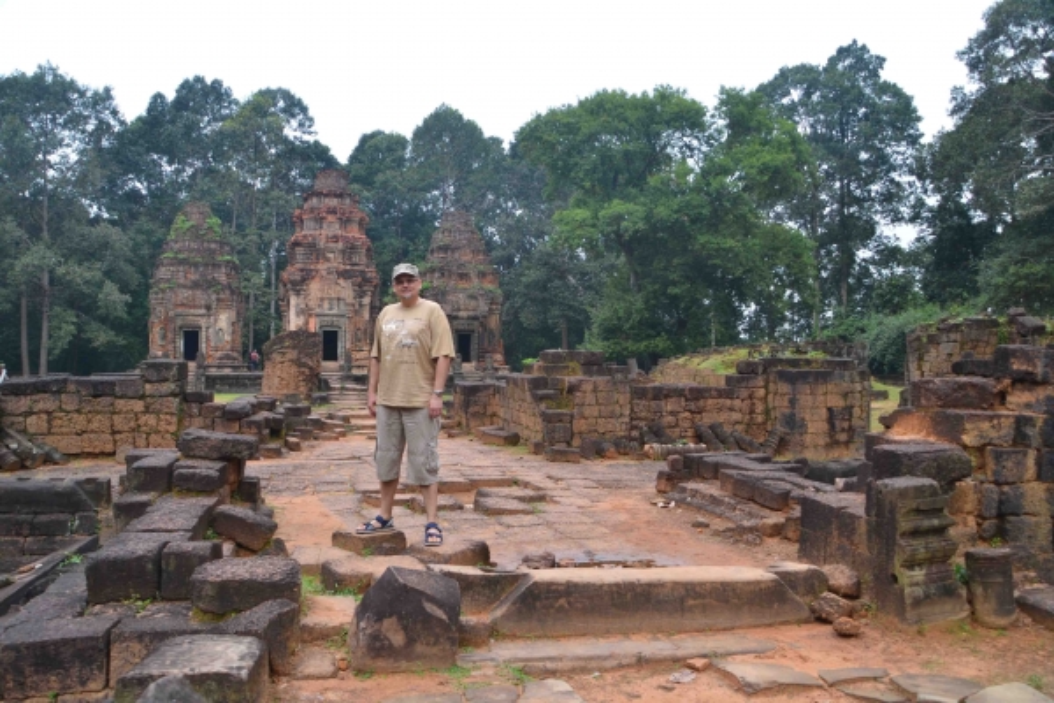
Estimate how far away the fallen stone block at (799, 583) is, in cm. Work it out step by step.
Edge pixels: (771, 564), (813, 600)
Physical span: about 33.3 cm
Span in the image = sqrt((813 - 771)^2 + (600 - 564)^2) = 55 px
Focal length: about 790 px
Depth = focal length * physical span / span in the image = 790 * 33.3 / 55 = 478.3 cm
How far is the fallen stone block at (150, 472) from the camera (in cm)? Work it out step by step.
Edge pixels: (127, 472), (172, 472)
Physical span: about 33.0 cm
Span in the image = 172 - 127 = 45 px
Depth = focal length * physical span / span in the image = 790 * 33.0 / 45 = 579.3 cm
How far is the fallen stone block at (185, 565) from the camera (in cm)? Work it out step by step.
Edge pixels: (161, 556), (223, 556)
Physical span: about 31.1 cm
Span in the image = 223 - 161 = 62 px
Depth = focal length * physical span / span in the image = 790 * 31.1 / 62 = 396.3 cm
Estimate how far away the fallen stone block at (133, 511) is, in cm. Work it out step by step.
Edge pixels: (114, 525), (155, 495)
Physical span: about 34.4 cm
Span in the image = sqrt((155 - 114)^2 + (525 - 495)^2) = 51 px
Depth = focal length * physical span / span in the image = 790 * 34.4 / 51 = 532.9 cm
